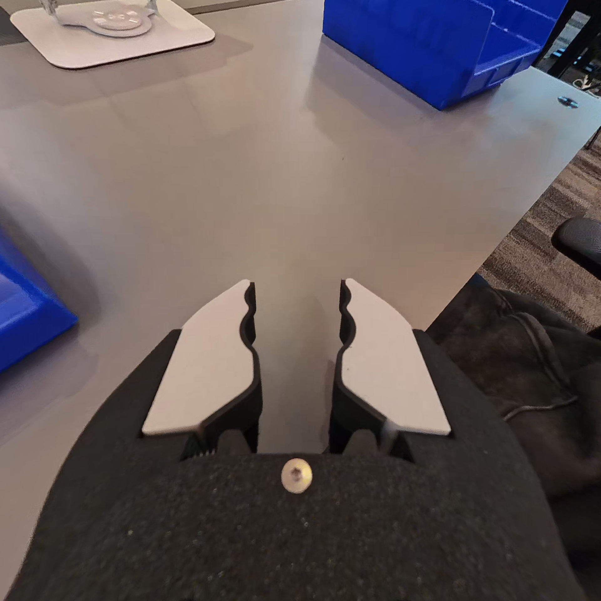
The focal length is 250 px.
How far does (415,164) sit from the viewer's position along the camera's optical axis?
30.1 centimetres

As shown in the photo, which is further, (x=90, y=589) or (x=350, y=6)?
(x=350, y=6)

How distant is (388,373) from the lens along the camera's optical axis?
7.5 centimetres

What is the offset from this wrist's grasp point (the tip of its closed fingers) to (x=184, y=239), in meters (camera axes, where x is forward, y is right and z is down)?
(0.072, -0.098, -0.042)

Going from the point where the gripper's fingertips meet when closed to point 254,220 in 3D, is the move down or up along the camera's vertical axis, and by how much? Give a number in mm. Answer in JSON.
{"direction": "up", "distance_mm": 65}

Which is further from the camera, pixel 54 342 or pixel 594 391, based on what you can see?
pixel 594 391

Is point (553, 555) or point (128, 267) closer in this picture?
point (553, 555)

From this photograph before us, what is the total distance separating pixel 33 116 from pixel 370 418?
0.417m

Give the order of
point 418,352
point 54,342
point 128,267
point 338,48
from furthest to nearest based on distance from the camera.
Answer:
point 338,48
point 128,267
point 54,342
point 418,352

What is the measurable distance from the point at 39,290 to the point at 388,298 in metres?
0.222

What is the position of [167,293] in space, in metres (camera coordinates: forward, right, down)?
(0.192, -0.101, -0.005)

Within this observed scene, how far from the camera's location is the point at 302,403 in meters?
0.168

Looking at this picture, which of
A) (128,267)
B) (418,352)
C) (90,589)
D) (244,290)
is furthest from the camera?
(128,267)

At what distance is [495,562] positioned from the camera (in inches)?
1.54

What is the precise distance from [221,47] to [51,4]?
0.672 feet

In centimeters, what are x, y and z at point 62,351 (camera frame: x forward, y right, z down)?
(16.5, -15.6, 3.4)

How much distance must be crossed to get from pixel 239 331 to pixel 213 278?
0.125m

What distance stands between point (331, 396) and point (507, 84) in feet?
1.993

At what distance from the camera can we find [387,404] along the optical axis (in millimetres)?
66

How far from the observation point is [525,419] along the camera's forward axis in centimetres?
21.6

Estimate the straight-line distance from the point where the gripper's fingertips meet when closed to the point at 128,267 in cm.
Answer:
14.6

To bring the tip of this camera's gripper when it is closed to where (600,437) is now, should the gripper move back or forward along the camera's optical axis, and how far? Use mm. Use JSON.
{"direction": "forward", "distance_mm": 38}

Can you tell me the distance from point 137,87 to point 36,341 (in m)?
0.329

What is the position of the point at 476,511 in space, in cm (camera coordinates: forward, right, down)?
(4.7, 3.3, 3.9)

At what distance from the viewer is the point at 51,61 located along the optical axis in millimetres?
301

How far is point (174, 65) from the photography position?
33.6cm

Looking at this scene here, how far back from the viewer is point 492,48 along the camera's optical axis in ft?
1.372
